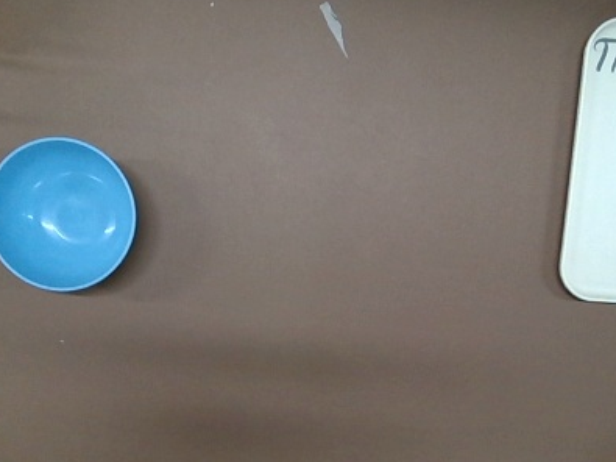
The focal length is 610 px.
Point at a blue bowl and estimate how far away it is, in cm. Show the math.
Pixel: (56, 202)
Edge pixels: (60, 138), (60, 291)
Size in the image = 291 - 138 = 153 px
Actual size ≈ 13.5 cm
Depth = focal length · actual size / size in the image = 610 · 13.5 / 153 = 53.8 cm
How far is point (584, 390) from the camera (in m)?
0.597
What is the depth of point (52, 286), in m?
0.544
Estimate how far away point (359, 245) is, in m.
0.583
